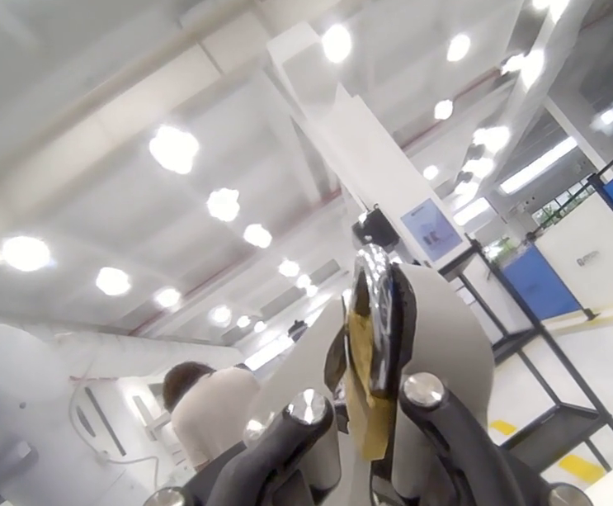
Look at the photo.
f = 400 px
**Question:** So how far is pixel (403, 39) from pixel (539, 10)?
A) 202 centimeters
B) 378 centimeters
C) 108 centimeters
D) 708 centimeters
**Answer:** A

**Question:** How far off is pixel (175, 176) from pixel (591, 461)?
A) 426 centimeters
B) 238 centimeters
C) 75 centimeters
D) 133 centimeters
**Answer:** A

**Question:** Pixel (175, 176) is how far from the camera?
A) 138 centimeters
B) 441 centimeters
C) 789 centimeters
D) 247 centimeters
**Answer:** B

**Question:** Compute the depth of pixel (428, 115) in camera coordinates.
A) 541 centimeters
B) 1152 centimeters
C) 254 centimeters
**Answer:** A

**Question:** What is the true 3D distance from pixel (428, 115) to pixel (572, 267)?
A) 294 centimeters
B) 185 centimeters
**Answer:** A

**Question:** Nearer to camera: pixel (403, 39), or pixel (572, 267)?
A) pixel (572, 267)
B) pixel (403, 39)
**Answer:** A

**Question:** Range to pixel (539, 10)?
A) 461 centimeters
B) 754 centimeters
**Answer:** A

